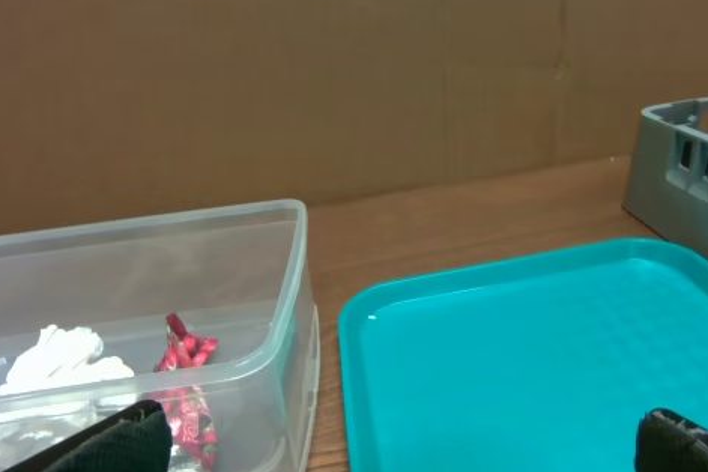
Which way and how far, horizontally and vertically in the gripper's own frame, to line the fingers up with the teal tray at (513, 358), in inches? right 3.0 inches, then down 5.7 inches
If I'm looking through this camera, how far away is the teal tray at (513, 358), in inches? about 13.6 inches
